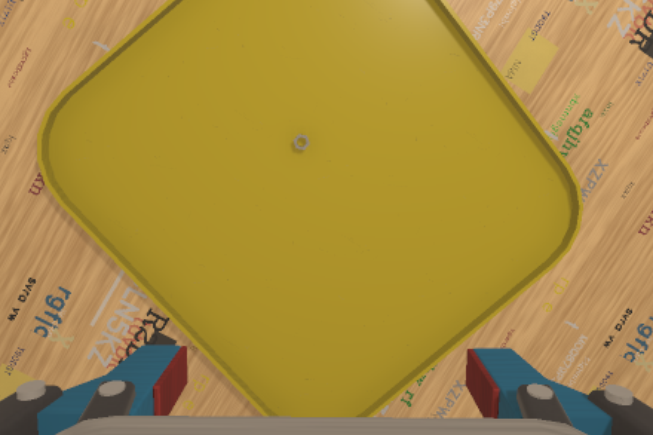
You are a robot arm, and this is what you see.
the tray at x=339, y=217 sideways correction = right by 7 millimeters
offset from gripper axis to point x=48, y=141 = left by 183 millimeters; up by 51 millimeters
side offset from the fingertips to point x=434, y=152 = right by 73 millimeters
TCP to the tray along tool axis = 211 millimeters
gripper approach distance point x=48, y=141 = 197 millimeters
